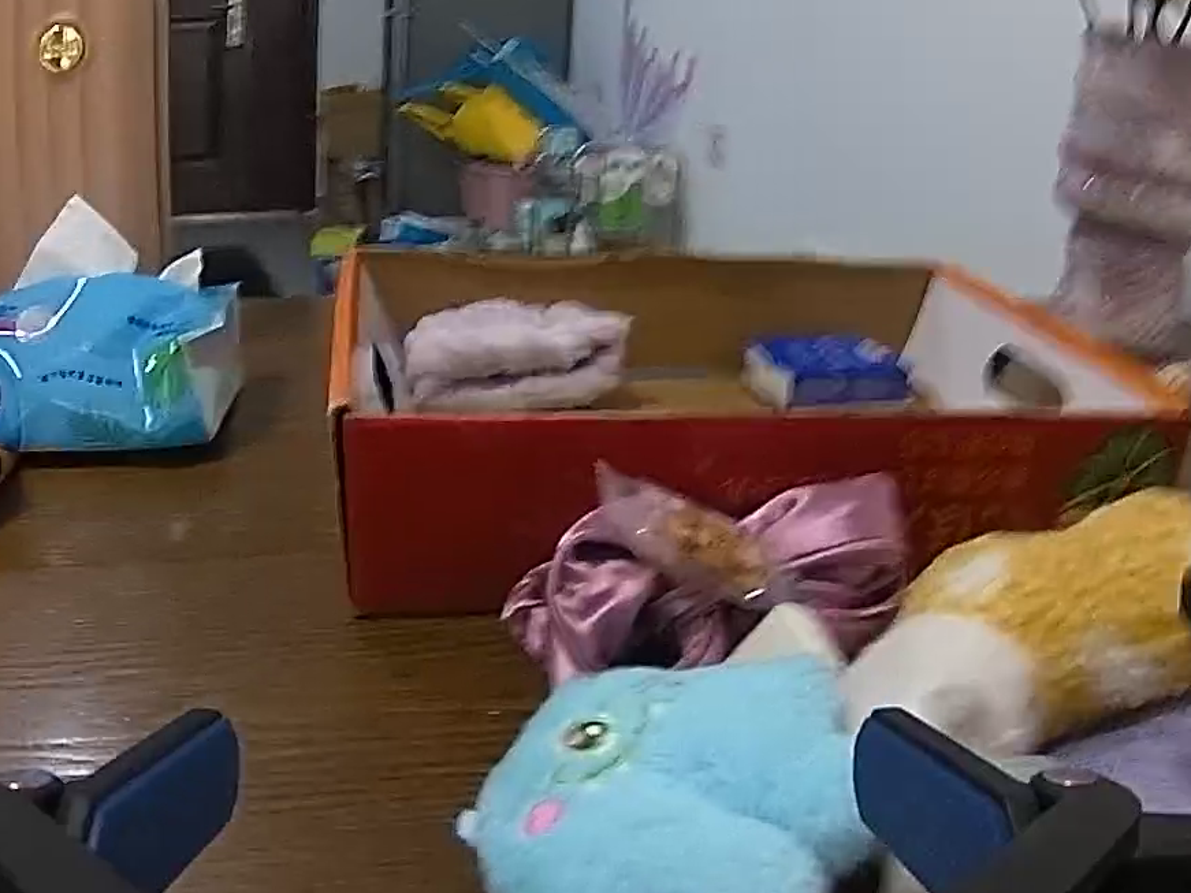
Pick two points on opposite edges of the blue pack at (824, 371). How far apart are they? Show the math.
Real size ≈ 8.7 cm
Opposite edges: (744, 373), (910, 370)
Size in the image = √((910 − 744)² + (373 − 370)²) = 166 px
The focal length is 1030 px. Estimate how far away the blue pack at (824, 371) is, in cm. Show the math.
Distance = focal length × real size / size in the image = 1030 × 8.7 / 166 = 54.0 cm
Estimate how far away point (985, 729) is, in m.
0.206
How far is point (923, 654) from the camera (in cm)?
22.7
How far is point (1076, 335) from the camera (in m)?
0.423
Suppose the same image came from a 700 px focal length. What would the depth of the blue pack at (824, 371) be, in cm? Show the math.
Distance = focal length × real size / size in the image = 700 × 8.7 / 166 = 36.7 cm
